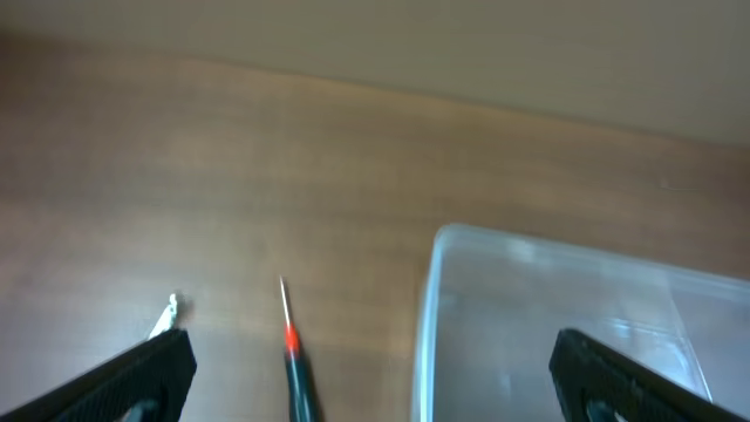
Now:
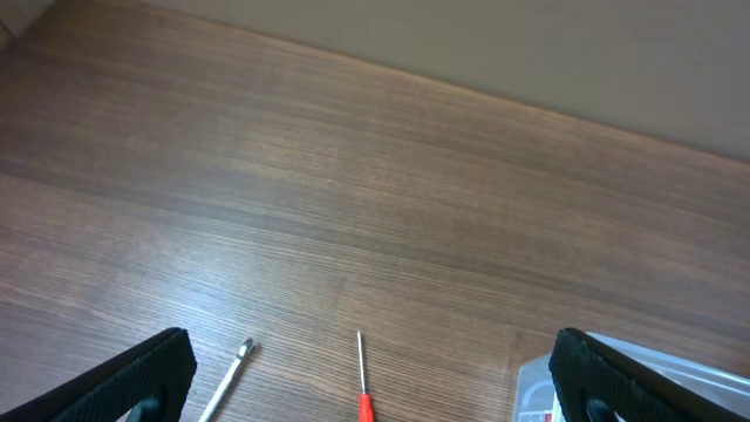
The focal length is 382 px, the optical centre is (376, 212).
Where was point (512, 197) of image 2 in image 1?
[406, 163]
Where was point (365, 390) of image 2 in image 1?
[290, 323]
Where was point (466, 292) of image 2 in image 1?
[374, 238]
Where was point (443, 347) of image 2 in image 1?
[357, 282]
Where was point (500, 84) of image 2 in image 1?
[388, 80]
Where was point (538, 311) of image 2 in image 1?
hidden
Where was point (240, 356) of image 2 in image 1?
[172, 312]
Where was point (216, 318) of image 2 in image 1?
[146, 284]
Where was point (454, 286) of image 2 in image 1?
[362, 234]
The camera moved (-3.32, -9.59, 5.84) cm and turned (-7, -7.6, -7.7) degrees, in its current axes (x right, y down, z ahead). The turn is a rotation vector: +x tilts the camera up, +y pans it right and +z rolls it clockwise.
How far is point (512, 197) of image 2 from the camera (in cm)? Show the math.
In image 1: (406, 163)
Lens distortion: small
Without the rotation = (406, 163) rotated by (7, 7.6, 7.7) degrees = (469, 121)
Shift in y = 121 − 197 = -76 px
Pixels from centre = 121 − 212 = -91 px
Depth = (focal length × move down − pixels from centre × move ahead) ÷ shift = (382 × (-9.59) − (-91) × 5.84) ÷ (-76) = (-3663.38 − (-531.44)) ÷ (-76) = -3131.94 ÷ (-76) = 41.2 cm
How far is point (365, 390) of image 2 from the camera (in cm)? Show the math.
In image 1: (290, 323)
Lens distortion: small
Without the rotation = (290, 323) rotated by (7, 7.6, 7.7) degrees = (333, 264)
Shift in y = 264 − 390 = -126 px
Pixels from centre = 264 − 212 = 52 px
Depth = (focal length × move down − pixels from centre × move ahead) ÷ shift = (382 × (-9.59) − 52 × 5.84) ÷ (-126) = (-3663.38 − 303.68) ÷ (-126) = -3967.06 ÷ (-126) = 31.5 cm
